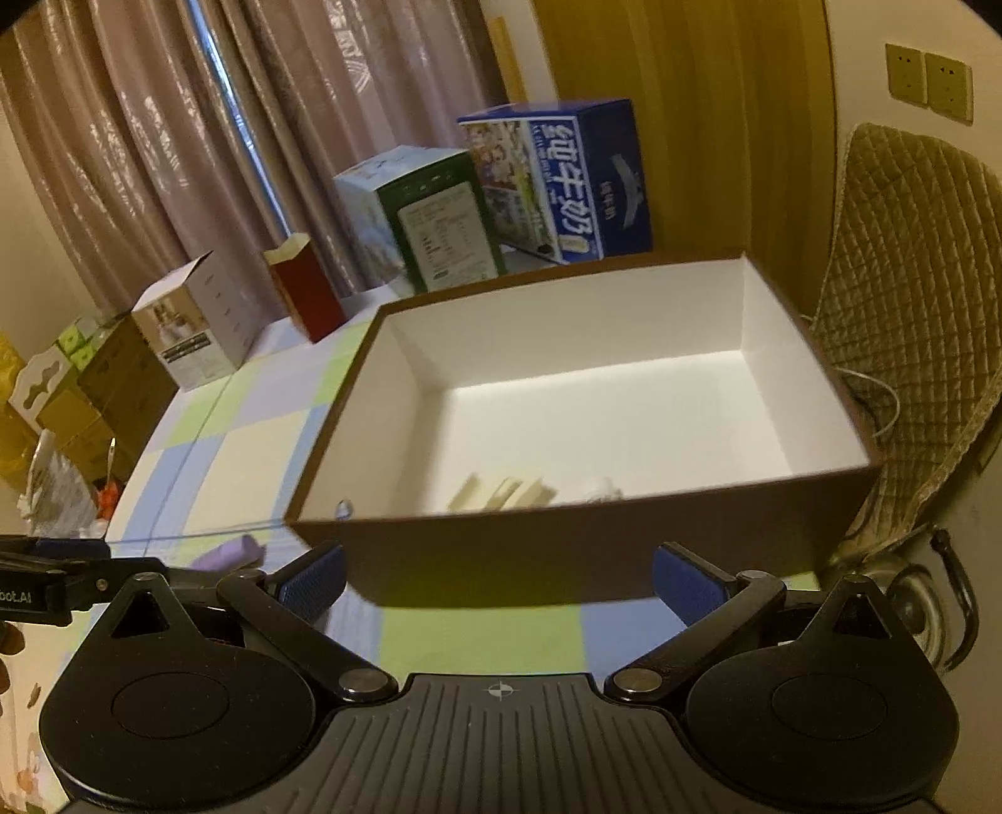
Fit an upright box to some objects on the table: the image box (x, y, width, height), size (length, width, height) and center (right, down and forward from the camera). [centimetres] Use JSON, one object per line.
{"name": "open brown cardboard box", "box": [288, 255, 591, 351], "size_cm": [35.4, 25.6, 12.2], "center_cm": [5.7, 0.7, 34.6]}

